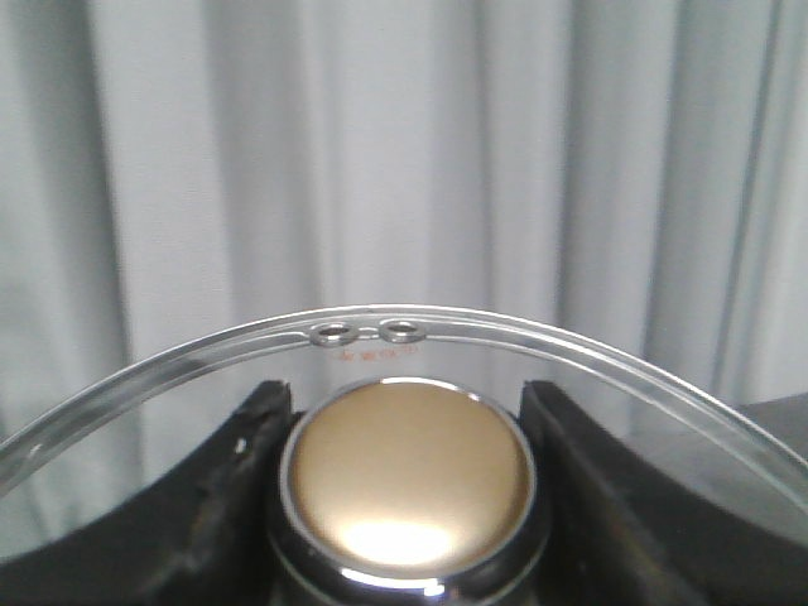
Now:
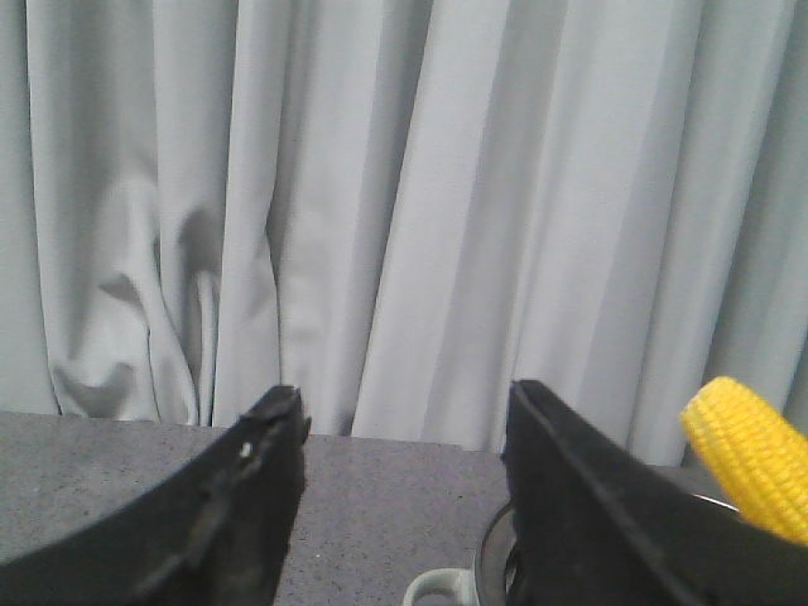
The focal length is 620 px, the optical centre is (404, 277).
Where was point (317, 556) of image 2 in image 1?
out of view
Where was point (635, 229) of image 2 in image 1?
[451, 189]
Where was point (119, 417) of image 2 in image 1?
out of view
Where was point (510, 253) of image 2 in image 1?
[302, 242]
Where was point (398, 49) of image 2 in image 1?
out of view
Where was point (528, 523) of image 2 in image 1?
on the gripper
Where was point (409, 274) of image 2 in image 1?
[162, 300]
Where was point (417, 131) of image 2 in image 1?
[123, 95]
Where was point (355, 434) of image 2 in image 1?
hidden
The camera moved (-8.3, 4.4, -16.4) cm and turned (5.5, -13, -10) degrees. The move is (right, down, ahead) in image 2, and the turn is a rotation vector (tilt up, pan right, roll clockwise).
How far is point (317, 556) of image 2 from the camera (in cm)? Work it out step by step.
In image 1: out of view, so can't triangulate
Depth: about 52.1 cm
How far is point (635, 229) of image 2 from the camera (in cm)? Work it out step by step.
In image 1: (451, 189)
Lens distortion: small
With the camera's turn undone = (451, 189) rotated by (-5.5, 13, 10) degrees = (606, 269)
Shift in y = 269 - 229 = 40 px
Pixels from centre = 269 - 277 = -8 px
Depth = (focal length * move down - pixels from centre * move ahead) / shift = (620 * 4.4 - (-8) * (-16.4)) / 40 = (2728 - 131.2) / 40 = 2596.8 / 40 = 64.9 cm
